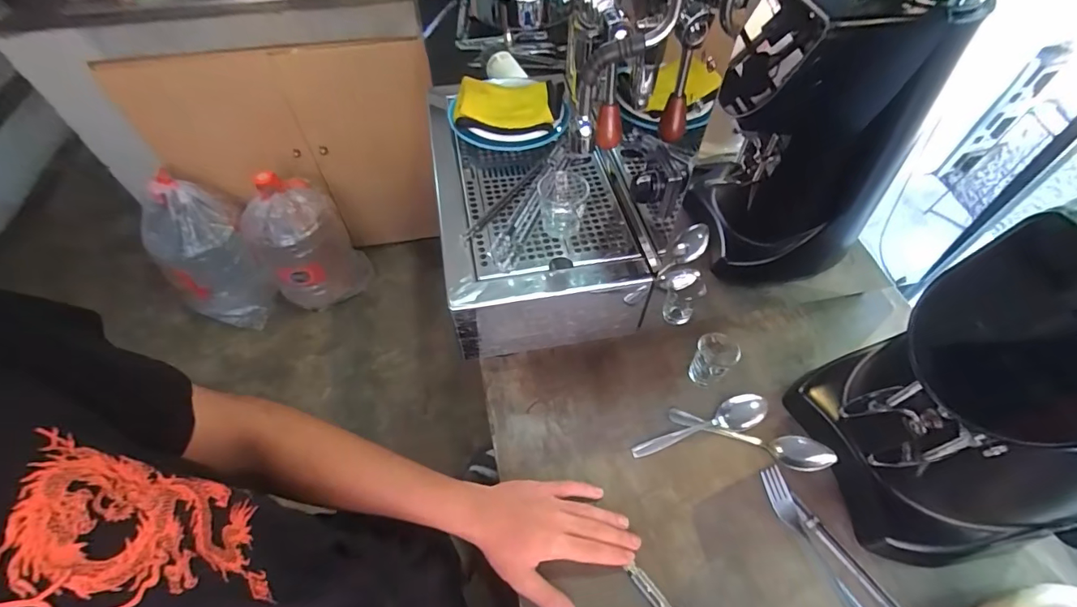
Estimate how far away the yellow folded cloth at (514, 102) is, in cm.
58.5
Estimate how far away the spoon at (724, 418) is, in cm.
52.6
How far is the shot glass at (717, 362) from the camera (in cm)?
55.6
